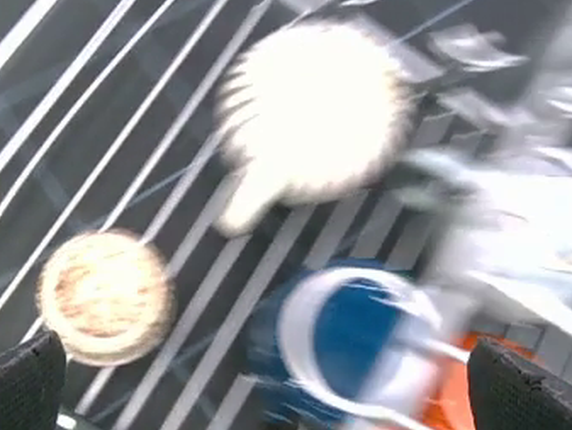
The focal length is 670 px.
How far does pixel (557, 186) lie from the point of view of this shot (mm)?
Roughly 358 mm
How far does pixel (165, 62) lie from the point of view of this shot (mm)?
Roughly 472 mm
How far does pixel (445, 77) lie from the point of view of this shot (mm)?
Roughly 474 mm
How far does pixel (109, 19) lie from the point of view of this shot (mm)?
Roughly 472 mm
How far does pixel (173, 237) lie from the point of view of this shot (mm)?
Roughly 437 mm
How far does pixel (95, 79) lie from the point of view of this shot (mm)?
Roughly 457 mm
